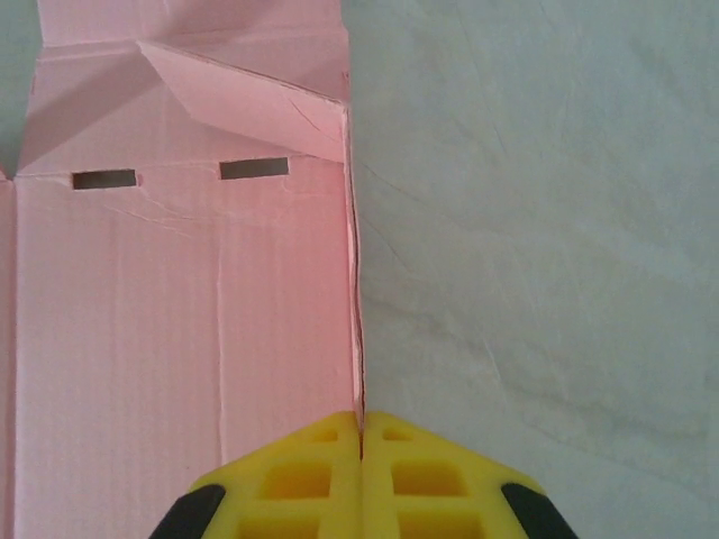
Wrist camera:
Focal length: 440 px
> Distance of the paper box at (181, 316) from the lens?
Approx. 12.7 cm.
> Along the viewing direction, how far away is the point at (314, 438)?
Approx. 7.8 cm.
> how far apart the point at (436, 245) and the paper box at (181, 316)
Approx. 9.0 cm.
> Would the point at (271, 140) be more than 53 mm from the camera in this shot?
Yes.
